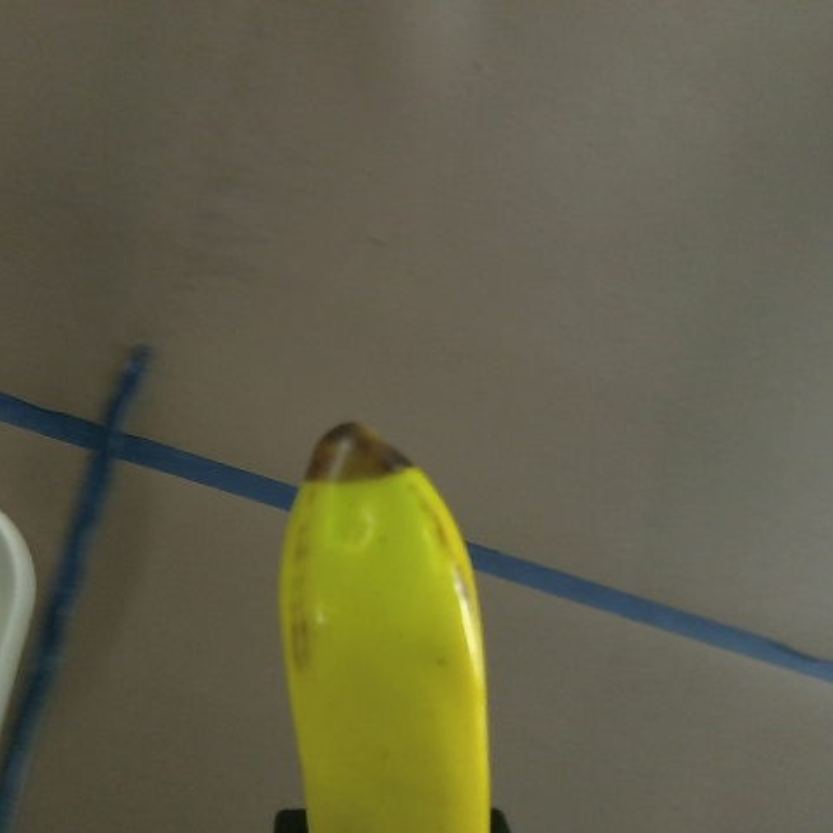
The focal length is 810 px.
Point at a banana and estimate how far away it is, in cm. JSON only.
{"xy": [378, 594], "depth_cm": 13.4}
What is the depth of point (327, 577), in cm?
13.6
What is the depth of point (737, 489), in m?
0.35
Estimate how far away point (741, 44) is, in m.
0.37
